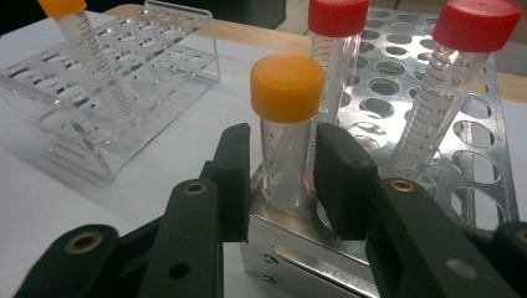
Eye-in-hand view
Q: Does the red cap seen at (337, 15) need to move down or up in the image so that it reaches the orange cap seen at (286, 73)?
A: down
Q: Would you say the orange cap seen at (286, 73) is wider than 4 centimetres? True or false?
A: false
